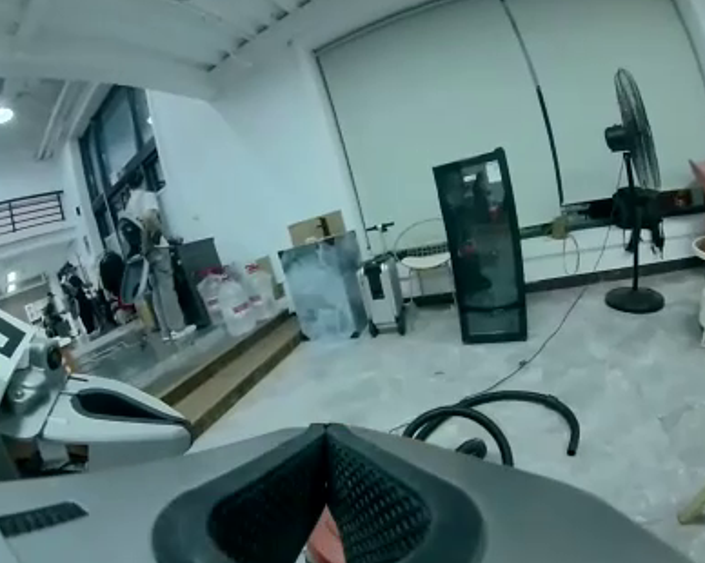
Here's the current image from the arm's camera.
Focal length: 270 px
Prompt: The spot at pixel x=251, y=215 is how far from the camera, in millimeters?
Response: 2792 millimeters

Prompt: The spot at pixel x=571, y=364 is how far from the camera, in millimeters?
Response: 1159 millimeters

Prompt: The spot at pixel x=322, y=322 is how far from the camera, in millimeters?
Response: 2219 millimeters

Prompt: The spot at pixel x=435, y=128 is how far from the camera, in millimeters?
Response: 2175 millimeters

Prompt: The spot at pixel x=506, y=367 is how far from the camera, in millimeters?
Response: 1315 millimeters

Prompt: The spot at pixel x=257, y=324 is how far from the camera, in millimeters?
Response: 2427 millimeters

